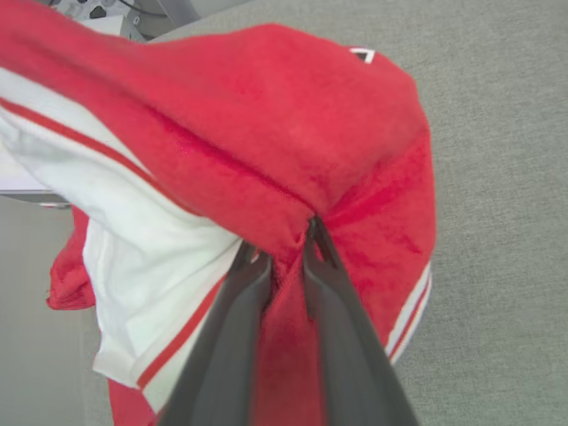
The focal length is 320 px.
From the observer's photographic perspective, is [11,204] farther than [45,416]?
Yes

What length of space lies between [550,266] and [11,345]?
3.206 ft

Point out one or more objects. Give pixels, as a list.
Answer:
- garment [275, 124]

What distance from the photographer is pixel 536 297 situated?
192mm

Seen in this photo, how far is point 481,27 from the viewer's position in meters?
0.227

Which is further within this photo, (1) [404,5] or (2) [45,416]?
(2) [45,416]

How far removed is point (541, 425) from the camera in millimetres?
184

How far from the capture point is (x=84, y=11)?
29.30 inches

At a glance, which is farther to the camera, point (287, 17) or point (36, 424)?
point (36, 424)

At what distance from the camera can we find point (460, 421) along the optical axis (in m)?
0.192

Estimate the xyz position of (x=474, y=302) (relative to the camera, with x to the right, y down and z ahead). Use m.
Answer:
(0.115, 0.054, 0.198)

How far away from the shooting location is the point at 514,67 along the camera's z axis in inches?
8.52

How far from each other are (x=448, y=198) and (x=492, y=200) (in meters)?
0.026

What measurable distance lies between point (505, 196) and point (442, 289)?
71 mm

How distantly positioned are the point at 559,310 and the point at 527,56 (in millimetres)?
167

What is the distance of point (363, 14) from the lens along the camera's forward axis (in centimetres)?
25.1

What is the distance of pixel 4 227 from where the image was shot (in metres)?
0.757

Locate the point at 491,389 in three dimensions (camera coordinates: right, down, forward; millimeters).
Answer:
(121, 103, 191)
